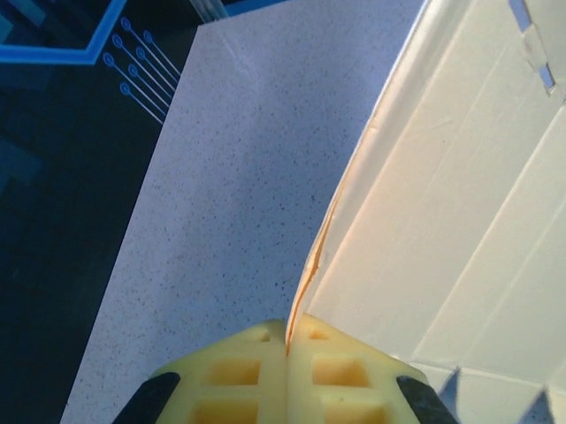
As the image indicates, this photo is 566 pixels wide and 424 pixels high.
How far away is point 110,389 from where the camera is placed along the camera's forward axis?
401mm

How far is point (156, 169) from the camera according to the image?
0.538 m

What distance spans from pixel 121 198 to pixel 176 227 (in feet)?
0.339

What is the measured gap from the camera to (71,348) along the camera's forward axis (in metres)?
0.423

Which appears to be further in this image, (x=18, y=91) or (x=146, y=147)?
(x=146, y=147)

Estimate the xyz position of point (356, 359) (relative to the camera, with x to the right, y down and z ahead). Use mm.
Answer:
(15, 30, 69)

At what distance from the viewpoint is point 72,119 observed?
43.5cm

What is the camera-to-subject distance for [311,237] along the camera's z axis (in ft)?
1.269

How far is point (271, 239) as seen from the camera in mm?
405

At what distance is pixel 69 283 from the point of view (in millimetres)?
424

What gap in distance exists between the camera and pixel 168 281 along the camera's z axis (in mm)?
436

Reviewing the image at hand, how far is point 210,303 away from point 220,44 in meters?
0.465

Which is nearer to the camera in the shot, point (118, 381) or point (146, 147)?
point (118, 381)

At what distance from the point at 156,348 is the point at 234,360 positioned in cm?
38.1

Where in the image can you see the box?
(442, 222)

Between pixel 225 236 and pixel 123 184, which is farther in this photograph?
pixel 123 184

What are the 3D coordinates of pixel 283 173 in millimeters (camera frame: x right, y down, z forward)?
(1, -48, 440)

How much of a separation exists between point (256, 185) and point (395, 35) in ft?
0.930
